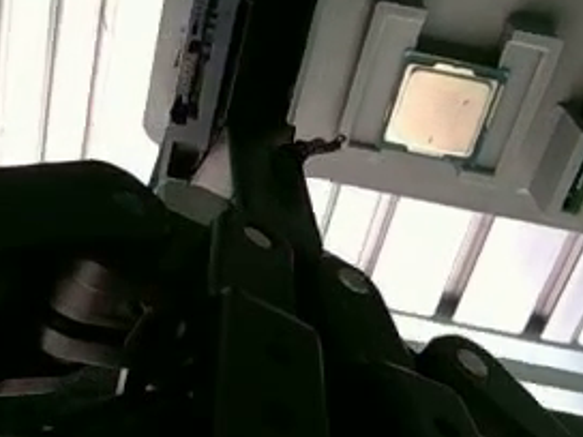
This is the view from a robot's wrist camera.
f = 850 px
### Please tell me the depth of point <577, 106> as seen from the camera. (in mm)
The depth is 316 millimetres.

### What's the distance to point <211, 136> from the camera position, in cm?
The camera is 16.2 centimetres from point <211, 136>.

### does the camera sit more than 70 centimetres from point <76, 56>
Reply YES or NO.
NO

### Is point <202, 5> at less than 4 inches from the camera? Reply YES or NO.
NO

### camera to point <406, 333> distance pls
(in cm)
Looks like 37.4 centimetres.

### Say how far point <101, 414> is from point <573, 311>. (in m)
Just about 0.318 metres.

